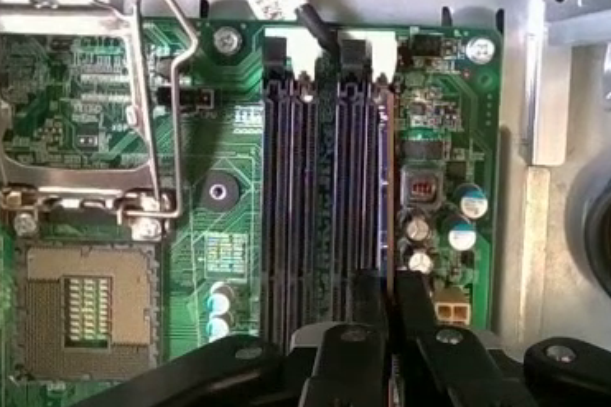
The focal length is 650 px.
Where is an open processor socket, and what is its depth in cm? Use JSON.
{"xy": [76, 304], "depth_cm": 19.0}
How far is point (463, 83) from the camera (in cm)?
18.8
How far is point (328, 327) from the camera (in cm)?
13.3
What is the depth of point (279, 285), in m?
0.186
